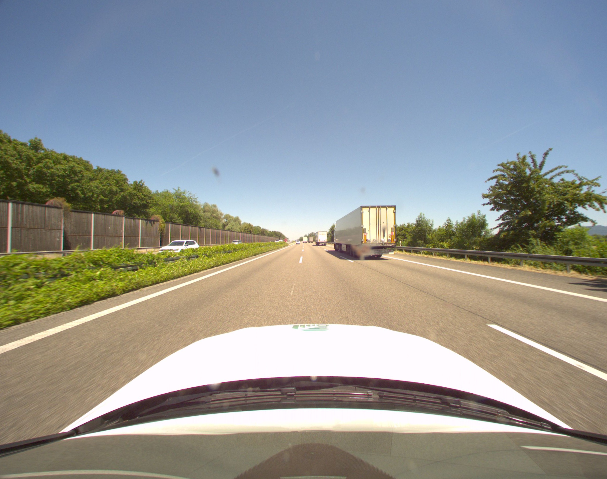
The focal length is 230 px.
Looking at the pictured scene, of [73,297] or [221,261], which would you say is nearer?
[73,297]

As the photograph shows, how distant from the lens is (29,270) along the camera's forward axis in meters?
5.76

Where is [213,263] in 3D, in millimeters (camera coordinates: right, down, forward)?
(-5643, 1521, 13658)

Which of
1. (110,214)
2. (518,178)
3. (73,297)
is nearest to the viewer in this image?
(73,297)

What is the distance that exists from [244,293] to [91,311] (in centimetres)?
338

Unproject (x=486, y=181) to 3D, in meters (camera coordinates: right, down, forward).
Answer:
(12.46, -3.89, 15.83)

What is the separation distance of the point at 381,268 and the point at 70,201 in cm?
3680

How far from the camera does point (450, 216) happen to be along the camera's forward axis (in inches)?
854

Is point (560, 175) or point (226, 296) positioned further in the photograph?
point (560, 175)

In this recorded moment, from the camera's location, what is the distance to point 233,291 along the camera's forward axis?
698cm

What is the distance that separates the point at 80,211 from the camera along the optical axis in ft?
95.9

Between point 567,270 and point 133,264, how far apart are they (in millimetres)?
17843

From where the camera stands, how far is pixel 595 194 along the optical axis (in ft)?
40.8

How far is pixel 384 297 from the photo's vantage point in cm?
597

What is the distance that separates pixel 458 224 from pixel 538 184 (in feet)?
24.9

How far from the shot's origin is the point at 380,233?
51.6 ft

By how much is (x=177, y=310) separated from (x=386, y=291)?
544 cm

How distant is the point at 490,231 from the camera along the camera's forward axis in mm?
18412

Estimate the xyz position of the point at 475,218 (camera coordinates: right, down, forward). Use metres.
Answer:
(13.31, -1.53, 18.06)

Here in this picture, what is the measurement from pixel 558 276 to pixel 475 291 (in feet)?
17.2

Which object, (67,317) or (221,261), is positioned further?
(221,261)

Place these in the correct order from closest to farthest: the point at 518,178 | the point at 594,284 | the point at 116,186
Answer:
the point at 594,284 < the point at 518,178 < the point at 116,186

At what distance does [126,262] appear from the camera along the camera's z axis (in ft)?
28.5
